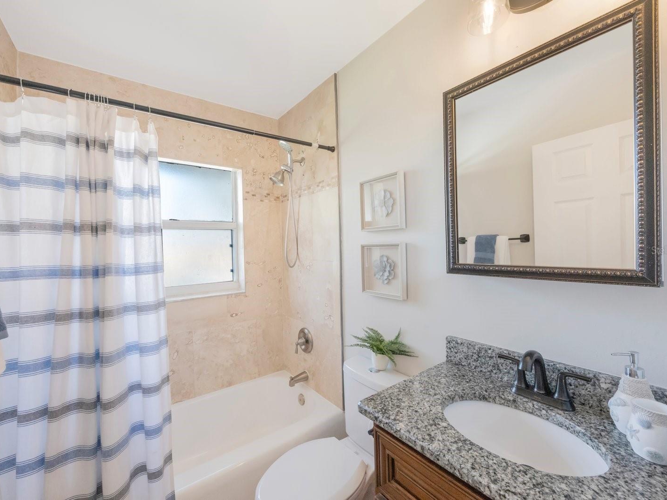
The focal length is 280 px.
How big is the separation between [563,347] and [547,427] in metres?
0.25

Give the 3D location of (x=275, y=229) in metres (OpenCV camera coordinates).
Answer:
(-0.51, -0.17, 2.36)

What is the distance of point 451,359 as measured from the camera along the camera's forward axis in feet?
3.93

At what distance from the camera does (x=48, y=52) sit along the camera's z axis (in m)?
1.47

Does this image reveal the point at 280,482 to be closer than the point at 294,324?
Yes

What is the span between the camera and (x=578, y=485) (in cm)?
59

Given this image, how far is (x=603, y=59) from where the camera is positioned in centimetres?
81

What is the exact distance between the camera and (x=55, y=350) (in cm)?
99

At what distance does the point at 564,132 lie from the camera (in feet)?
2.89

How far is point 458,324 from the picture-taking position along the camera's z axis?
1.19 metres

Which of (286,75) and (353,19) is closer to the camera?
(353,19)

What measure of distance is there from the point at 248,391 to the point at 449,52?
2456mm

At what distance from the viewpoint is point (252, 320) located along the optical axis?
2.22 meters

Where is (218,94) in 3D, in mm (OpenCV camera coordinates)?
(-838, -1122, 1947)

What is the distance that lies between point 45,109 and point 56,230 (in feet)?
1.56

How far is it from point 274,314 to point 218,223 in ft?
2.93

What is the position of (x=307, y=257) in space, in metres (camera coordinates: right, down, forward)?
(-0.21, 0.06, 2.07)

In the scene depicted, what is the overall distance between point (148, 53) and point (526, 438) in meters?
2.44

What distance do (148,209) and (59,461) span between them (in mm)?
1023

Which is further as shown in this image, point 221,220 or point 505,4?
point 221,220

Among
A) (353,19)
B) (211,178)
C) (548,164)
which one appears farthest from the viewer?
(211,178)

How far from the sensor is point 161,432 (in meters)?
1.17

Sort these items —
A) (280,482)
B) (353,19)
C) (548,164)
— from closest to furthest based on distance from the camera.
1. (548,164)
2. (280,482)
3. (353,19)
